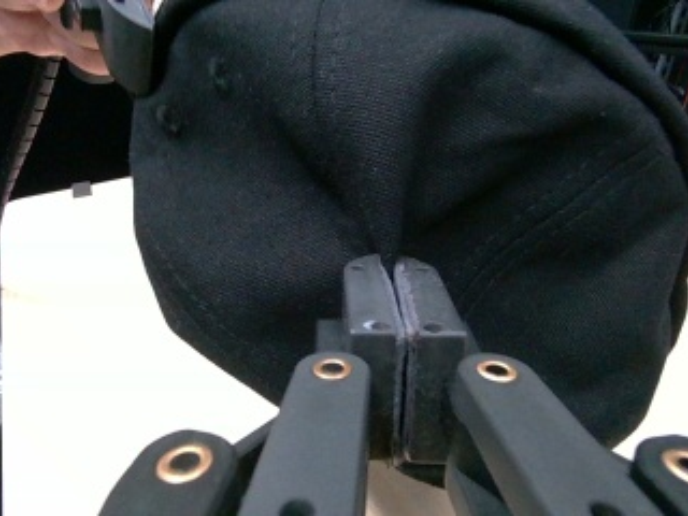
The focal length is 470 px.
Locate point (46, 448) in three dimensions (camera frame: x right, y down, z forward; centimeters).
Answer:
(-16.4, 10.5, 25.4)

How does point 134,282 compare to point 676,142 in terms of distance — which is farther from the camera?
point 134,282

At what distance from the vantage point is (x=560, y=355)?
0.120 m

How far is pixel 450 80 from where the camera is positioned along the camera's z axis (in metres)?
0.095

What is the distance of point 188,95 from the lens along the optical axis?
0.132 metres

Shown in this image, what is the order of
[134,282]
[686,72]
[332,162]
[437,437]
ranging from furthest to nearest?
[686,72] → [134,282] → [332,162] → [437,437]

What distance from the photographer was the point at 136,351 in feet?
1.052

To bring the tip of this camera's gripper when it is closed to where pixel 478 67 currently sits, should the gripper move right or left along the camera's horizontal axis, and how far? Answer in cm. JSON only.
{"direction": "right", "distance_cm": 2.0}

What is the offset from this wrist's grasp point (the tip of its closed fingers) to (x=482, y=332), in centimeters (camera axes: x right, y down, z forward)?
(2.8, 1.3, 0.9)

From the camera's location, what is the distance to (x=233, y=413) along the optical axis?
10.76 inches

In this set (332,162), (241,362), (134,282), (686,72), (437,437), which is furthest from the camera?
(686,72)

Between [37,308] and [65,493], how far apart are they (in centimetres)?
18.5

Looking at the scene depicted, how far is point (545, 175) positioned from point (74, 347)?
0.331 m

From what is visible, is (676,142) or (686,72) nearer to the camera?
(676,142)

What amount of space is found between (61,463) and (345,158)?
0.818ft

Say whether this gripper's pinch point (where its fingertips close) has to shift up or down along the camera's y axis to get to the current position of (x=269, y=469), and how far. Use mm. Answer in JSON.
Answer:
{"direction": "down", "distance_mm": 17}

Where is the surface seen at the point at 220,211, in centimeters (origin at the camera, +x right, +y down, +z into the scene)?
(-3.4, -1.3, 13.0)

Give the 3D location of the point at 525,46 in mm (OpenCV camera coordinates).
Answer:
(38, -44, 97)

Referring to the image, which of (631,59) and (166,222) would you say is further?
(166,222)

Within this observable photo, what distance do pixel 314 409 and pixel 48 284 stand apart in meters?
0.415

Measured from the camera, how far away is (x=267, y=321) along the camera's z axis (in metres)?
0.121

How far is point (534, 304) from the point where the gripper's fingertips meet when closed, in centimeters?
4.1

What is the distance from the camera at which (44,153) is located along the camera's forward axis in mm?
912

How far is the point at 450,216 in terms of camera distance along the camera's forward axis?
11.2 centimetres

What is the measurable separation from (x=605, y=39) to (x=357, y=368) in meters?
0.088

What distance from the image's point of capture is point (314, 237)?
11.2 cm

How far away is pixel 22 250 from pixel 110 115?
0.631 meters
